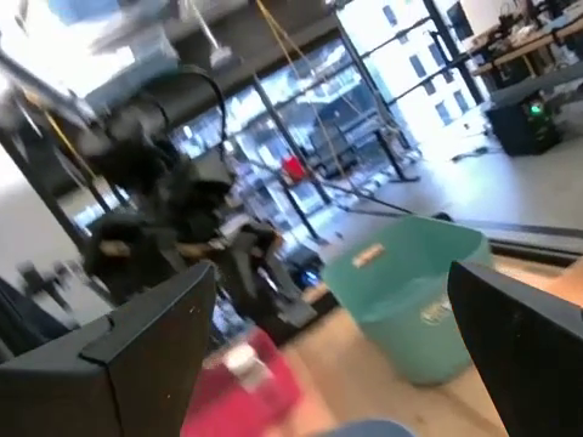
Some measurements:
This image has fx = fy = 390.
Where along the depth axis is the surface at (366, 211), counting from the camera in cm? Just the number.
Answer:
473.9
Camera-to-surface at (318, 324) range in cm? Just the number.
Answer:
78.1
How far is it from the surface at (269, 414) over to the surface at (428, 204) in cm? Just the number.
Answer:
351.9
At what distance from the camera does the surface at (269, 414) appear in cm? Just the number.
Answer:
56.7
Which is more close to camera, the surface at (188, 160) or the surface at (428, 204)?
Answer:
surface at (188, 160)
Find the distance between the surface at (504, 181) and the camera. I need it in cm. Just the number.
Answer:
322.3
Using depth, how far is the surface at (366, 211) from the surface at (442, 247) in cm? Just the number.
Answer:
420.9
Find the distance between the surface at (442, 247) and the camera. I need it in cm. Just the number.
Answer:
58.6
